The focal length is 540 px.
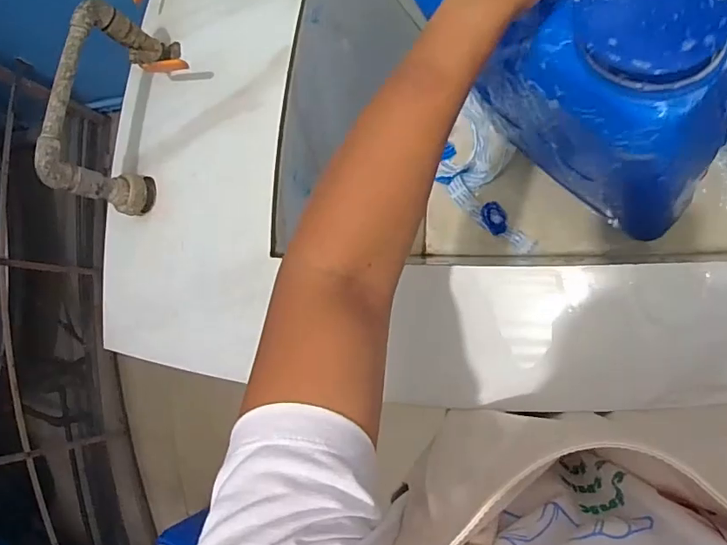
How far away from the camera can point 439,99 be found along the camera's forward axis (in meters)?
0.312

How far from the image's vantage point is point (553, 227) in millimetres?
822

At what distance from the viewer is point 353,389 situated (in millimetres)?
259

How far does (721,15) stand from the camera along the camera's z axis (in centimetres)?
27.7

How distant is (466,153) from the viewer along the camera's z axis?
0.861 m

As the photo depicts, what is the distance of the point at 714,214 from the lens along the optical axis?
2.344 ft

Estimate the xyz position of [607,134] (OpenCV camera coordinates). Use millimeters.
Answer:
(188, -107, 377)

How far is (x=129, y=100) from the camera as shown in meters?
0.633

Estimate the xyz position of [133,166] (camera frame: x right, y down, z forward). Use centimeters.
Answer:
(-29.8, -11.3, 62.3)

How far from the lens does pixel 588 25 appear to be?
1.080ft

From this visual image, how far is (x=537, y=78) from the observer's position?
41.0 cm
